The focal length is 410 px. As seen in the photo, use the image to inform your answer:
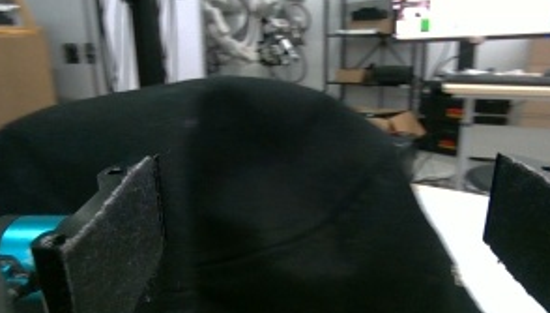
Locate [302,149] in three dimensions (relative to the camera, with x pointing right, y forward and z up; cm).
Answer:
(1.0, 15.5, 0.3)

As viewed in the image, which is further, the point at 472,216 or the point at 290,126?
the point at 472,216

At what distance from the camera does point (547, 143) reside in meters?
1.85

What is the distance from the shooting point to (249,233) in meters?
0.15

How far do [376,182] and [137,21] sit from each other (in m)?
1.50

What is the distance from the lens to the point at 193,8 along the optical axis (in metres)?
2.46

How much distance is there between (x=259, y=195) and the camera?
152 millimetres

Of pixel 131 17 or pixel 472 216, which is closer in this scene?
pixel 472 216

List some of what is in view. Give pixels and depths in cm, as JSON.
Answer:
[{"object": "hat", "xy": [279, 182], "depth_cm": 15.3}]

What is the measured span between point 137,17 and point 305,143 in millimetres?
1478

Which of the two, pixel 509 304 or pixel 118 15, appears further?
pixel 118 15

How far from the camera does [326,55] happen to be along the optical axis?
353.3 cm

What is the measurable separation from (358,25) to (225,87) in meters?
3.52

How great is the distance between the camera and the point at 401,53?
3282 millimetres

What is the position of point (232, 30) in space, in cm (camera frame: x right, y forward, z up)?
(-33.3, 324.2, 99.5)

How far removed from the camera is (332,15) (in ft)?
11.73

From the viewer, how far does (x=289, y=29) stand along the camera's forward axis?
3494 mm

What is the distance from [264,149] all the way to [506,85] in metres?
1.65
